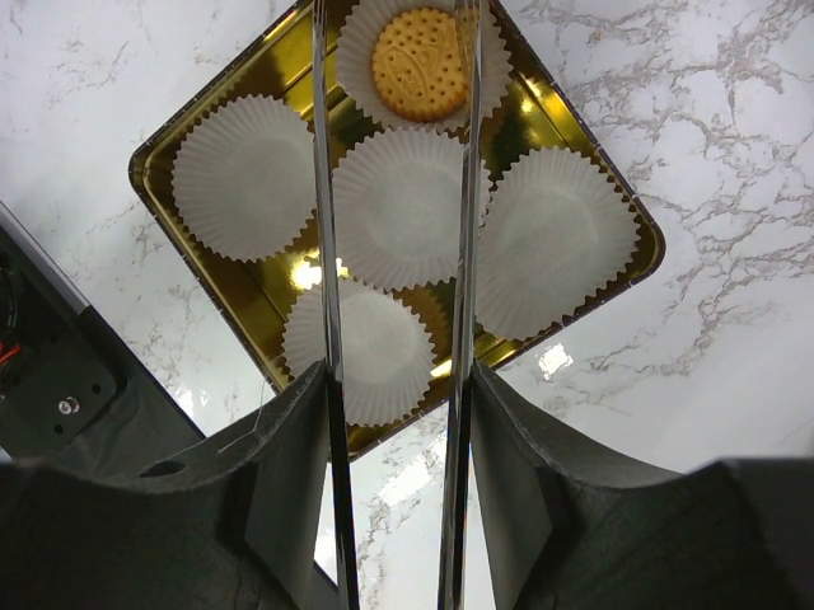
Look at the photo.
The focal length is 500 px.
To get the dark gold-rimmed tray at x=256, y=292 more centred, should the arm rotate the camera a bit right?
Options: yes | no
no
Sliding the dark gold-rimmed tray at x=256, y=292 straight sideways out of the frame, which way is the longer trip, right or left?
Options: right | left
right
